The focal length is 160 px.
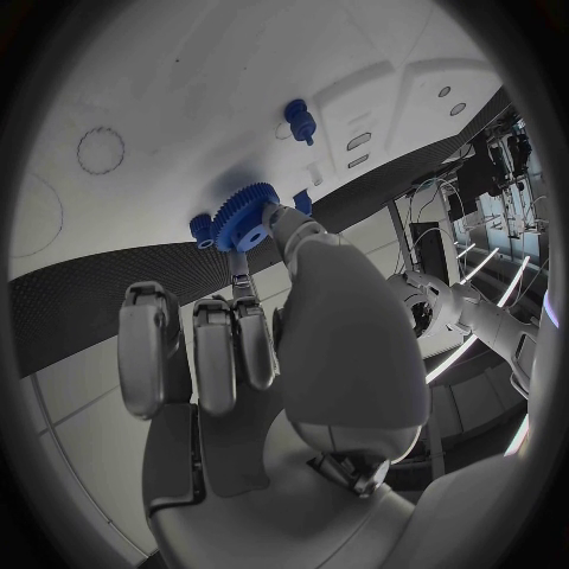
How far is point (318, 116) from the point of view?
3.26 inches

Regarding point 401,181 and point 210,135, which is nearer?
point 210,135

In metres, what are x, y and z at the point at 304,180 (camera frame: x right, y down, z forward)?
(0.029, -0.097, 0.172)

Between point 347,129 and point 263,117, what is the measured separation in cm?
6.8

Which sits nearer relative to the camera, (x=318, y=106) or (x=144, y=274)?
(x=318, y=106)

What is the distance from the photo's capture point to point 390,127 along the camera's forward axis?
0.102m

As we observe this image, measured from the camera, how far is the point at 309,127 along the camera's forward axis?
0.245 ft

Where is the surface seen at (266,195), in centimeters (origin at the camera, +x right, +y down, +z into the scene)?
(-1.0, -5.7, 12.1)

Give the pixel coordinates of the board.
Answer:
(142, 83)

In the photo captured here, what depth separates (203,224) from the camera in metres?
0.139

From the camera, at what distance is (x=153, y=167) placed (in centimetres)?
6.6

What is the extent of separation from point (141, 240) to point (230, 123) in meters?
0.117

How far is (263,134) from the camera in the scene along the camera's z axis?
0.087m

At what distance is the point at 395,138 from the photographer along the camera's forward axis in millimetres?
121

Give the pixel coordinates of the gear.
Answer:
(247, 216)

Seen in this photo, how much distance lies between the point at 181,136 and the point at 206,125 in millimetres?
14

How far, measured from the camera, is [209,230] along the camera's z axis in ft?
0.469

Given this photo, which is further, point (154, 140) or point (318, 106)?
point (318, 106)

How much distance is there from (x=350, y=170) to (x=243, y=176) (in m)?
0.131
